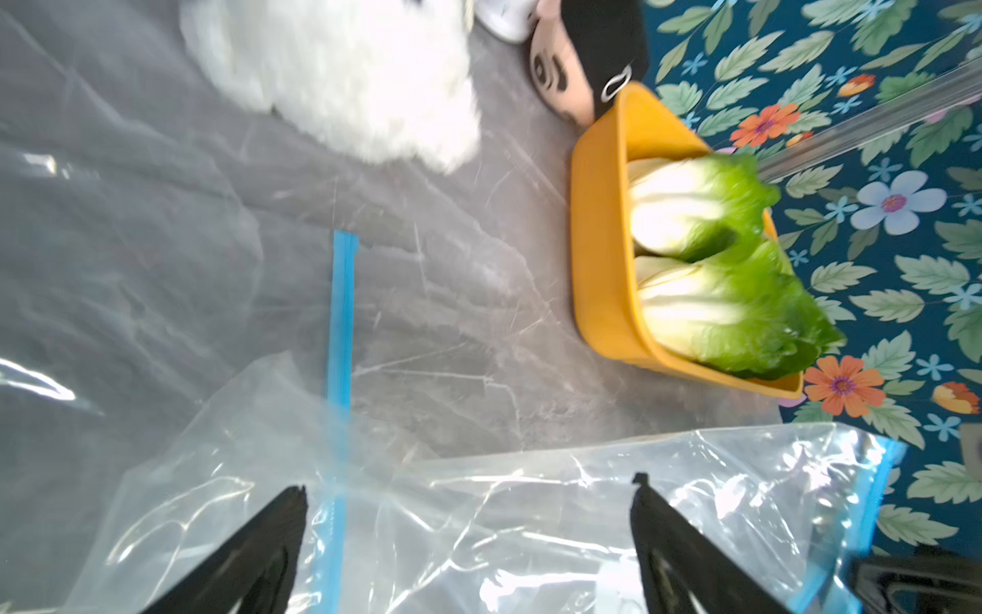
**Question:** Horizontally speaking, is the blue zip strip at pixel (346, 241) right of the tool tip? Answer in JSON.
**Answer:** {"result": false}

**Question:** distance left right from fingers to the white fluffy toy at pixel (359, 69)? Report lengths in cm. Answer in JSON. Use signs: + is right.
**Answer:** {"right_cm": -5}

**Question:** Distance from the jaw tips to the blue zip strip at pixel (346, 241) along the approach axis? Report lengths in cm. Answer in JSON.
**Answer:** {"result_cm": 14}

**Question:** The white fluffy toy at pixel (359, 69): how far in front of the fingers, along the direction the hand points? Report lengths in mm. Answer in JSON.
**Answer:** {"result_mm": 131}

